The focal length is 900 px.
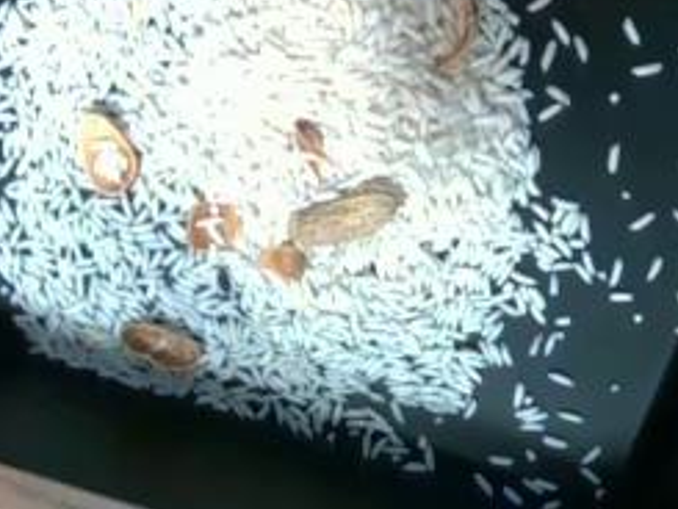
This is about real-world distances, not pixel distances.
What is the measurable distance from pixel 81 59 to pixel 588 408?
0.15 meters

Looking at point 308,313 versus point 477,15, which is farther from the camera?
point 308,313

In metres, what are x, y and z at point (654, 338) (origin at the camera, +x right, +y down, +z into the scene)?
(0.079, 0.021, 0.217)

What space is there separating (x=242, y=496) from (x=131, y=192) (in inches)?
3.07

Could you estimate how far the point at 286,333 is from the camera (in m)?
0.23

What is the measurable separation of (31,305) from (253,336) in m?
0.06

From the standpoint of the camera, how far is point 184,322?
23.1 cm

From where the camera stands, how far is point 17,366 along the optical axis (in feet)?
0.78

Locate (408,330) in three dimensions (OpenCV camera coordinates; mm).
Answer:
(18, 19, 224)

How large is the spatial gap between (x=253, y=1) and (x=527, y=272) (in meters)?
0.09

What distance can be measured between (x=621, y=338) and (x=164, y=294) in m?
0.12

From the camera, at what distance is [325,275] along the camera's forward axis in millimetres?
222

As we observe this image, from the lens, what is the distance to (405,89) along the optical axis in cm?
21.0

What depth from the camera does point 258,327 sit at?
0.23 meters

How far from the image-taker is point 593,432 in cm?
22.4

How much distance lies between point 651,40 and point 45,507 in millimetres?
199

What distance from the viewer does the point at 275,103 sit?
0.704 feet

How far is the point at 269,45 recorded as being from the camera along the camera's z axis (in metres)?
0.21

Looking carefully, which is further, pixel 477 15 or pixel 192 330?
pixel 192 330

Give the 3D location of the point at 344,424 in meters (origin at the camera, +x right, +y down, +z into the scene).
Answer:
(0.002, 0.044, 0.232)

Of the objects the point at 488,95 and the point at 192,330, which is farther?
the point at 192,330
